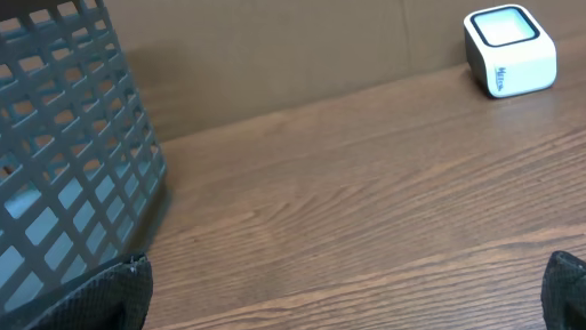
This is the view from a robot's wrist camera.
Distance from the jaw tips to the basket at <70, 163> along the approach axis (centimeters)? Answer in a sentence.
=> Only counting the approach direction, the basket at <70, 163> is forward of the fingertip plane by 17.4 cm.
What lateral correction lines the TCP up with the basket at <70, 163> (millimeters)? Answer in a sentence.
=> Measured sideways from the fingers, the position of the basket at <70, 163> is 208 mm to the left.
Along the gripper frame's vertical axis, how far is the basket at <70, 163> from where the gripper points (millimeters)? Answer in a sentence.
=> For the arm to point straight at the basket at <70, 163>, its up/down shift in the tool frame is 68 mm down.
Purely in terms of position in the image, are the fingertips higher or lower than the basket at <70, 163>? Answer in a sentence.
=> In the image, the fingertips appear lower than the basket at <70, 163>.
